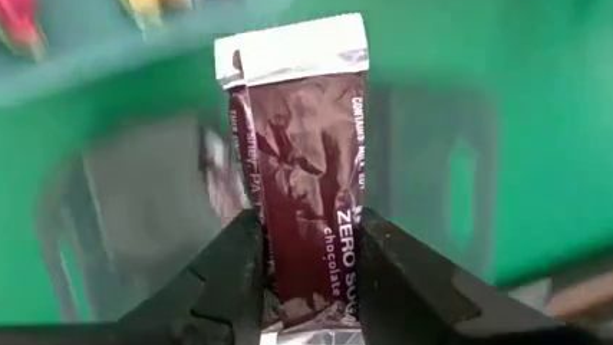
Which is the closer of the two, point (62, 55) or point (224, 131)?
point (62, 55)

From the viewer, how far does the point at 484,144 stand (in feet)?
1.03

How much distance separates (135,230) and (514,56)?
0.25 metres

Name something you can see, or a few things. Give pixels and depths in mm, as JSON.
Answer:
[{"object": "dark brown chocolate bar", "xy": [303, 184], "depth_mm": 92}, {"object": "grey bin", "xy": [117, 226], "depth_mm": 251}]

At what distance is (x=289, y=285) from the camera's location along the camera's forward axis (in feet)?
0.32

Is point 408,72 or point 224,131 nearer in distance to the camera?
point 224,131

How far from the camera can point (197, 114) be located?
0.24 meters

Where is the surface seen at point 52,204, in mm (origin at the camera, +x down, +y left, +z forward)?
(17, 135, 238)

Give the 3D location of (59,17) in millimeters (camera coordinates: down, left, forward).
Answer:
(-71, 114, 203)

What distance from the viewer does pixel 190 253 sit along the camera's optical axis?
272 mm

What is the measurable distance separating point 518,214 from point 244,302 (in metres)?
0.32

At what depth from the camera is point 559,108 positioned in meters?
0.32

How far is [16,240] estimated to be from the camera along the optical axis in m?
0.24

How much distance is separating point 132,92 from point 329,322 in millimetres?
177

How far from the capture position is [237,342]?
62 mm

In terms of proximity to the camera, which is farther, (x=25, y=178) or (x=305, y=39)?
(x=25, y=178)

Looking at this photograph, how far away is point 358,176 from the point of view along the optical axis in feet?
0.30

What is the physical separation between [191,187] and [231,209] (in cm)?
2.7
